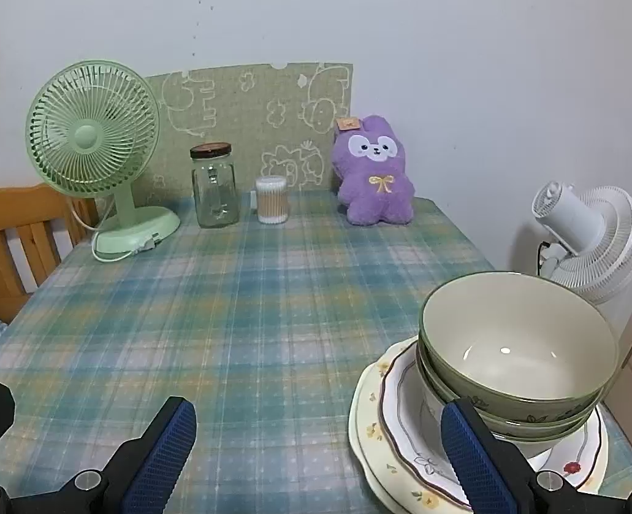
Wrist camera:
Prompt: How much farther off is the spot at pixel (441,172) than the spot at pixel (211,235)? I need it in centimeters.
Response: 15.4 centimetres

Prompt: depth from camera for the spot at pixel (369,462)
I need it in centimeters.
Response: 21.2 centimetres

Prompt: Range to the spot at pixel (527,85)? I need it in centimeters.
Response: 68.6 centimetres

